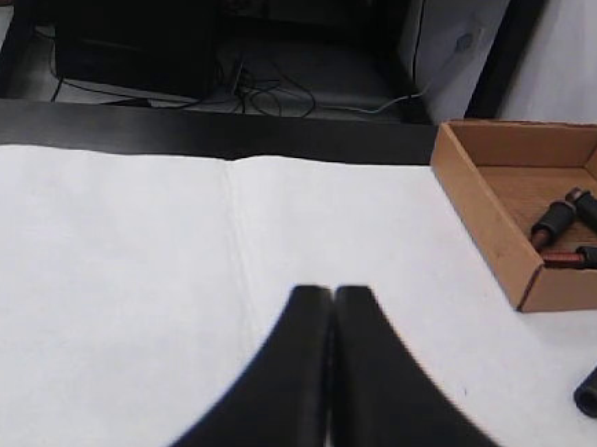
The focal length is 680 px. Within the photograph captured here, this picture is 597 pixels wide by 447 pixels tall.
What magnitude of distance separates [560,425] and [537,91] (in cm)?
121.4

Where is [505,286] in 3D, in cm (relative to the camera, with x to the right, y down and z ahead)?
(12.9, 3.9, 42.6)

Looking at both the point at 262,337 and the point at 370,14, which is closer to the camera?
the point at 262,337

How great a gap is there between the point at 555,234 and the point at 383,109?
5.296 feet

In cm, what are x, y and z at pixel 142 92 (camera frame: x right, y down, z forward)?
(-43.7, -36.6, 189.5)

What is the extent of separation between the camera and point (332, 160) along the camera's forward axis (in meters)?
0.510

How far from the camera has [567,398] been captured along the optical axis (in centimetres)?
37.6

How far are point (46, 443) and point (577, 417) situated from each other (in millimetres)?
260

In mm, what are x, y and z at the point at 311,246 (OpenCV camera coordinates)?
(8, 15, 431)

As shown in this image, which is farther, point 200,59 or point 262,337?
point 200,59

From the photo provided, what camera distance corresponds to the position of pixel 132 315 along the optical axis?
367mm

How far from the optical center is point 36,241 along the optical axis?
0.394 meters

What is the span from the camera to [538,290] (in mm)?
408

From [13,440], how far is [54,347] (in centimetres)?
5.0

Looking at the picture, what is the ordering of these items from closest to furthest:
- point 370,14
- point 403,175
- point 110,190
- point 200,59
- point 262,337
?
1. point 262,337
2. point 110,190
3. point 403,175
4. point 200,59
5. point 370,14

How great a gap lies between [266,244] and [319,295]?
31.5 cm

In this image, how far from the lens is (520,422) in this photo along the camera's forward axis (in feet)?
1.174

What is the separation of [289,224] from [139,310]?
0.381 ft

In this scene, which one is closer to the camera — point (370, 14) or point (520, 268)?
point (520, 268)

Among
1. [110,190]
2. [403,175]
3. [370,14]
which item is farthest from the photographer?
[370,14]

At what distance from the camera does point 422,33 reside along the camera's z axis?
197.4cm

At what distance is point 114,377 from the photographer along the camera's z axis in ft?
1.107

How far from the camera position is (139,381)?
0.339 meters
